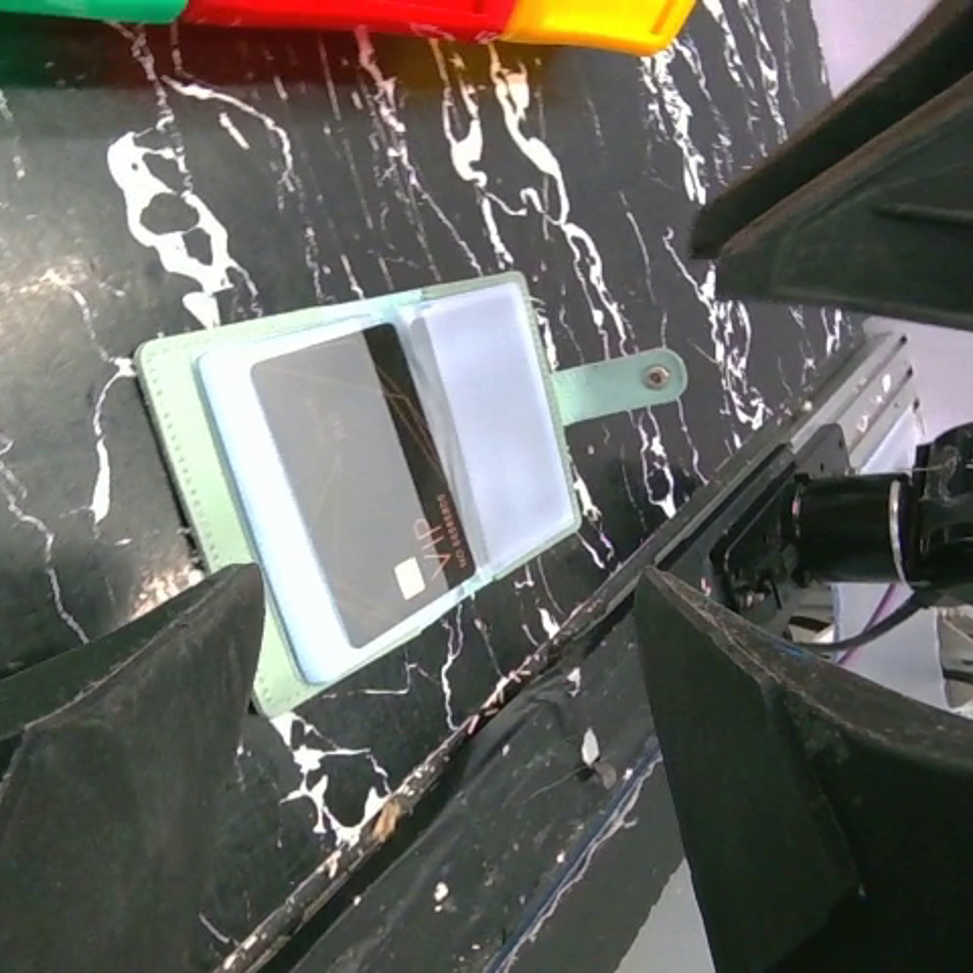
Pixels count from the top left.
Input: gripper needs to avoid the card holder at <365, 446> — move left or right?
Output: right
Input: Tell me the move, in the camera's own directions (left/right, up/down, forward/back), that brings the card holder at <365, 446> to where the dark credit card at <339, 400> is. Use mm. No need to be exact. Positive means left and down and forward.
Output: [+7, -13, -5]
